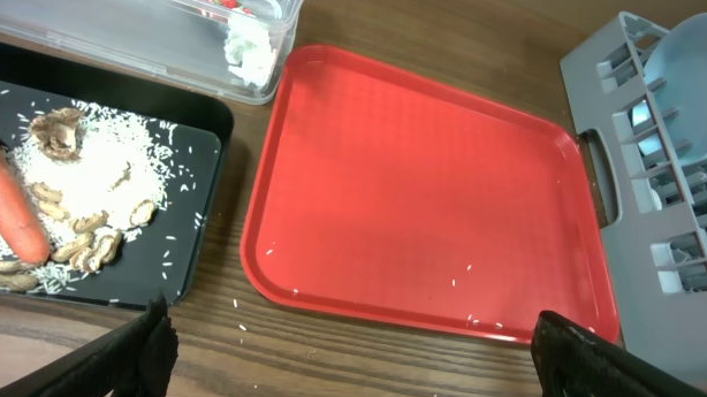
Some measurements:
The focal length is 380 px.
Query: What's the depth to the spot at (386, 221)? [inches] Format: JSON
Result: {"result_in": 14.8}
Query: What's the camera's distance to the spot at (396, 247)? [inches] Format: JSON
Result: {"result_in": 14.5}
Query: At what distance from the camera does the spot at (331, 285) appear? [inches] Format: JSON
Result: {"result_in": 13.0}
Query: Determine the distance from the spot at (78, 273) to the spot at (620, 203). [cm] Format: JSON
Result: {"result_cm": 57.0}
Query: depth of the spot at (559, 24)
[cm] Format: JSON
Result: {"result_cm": 64.8}
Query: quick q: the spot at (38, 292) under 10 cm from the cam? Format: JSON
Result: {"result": false}
